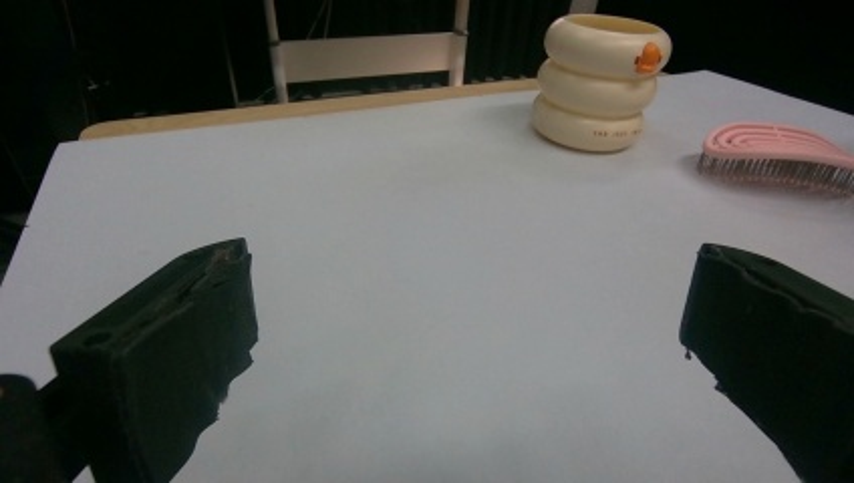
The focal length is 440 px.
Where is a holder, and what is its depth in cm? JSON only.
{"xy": [603, 81], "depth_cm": 35.3}
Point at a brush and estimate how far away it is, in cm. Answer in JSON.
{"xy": [774, 157], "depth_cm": 34.4}
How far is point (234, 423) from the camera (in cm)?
17.2
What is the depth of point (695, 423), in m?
0.18
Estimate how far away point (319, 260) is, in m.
0.25
